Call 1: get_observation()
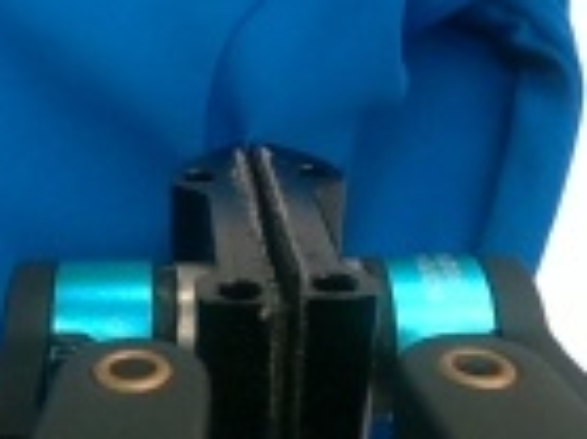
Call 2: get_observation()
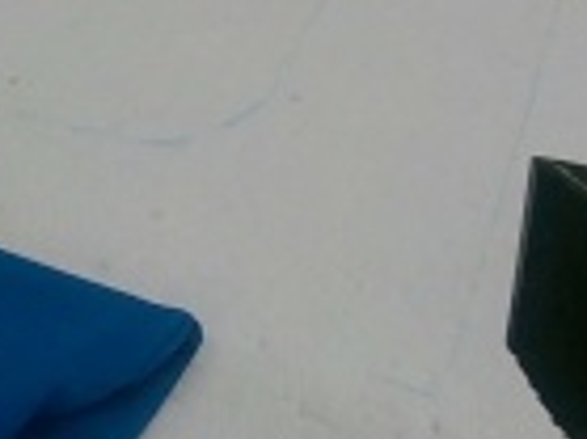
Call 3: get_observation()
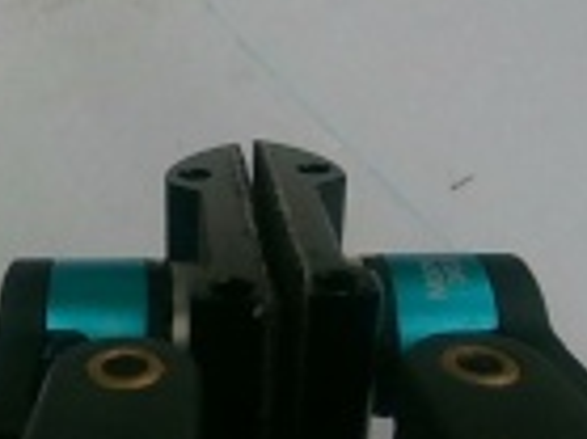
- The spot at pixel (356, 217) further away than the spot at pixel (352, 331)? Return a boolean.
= True
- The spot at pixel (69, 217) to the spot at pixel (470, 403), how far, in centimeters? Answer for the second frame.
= 10.9
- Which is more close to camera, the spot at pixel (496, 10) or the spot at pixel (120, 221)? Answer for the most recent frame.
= spot at pixel (120, 221)
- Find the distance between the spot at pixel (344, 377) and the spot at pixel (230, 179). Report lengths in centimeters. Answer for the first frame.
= 3.0
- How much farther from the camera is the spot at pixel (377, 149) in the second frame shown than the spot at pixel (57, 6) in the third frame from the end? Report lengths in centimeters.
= 10.6
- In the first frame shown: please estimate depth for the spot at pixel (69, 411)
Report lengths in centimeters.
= 6.6
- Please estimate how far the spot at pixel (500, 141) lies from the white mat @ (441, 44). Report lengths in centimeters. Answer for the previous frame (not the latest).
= 4.8
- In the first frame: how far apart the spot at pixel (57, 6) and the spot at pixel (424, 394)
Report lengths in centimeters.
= 10.8
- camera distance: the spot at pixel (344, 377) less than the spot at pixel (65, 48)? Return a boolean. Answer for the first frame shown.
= True
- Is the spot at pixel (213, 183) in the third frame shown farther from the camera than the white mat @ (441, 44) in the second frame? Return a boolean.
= False
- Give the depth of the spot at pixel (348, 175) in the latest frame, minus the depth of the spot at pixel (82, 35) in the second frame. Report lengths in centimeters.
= -11.3
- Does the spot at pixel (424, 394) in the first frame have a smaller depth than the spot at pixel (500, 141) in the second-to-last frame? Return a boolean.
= True
